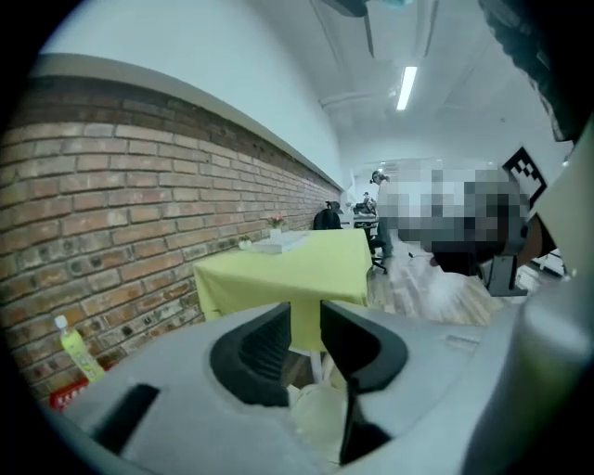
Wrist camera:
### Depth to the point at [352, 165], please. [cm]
338.1 cm

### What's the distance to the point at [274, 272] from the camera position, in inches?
14.3 in

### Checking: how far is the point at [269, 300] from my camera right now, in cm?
31.0 cm

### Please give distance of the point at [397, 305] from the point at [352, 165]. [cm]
344.4 cm

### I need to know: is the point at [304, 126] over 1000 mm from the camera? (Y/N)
Y

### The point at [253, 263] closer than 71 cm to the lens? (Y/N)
Y

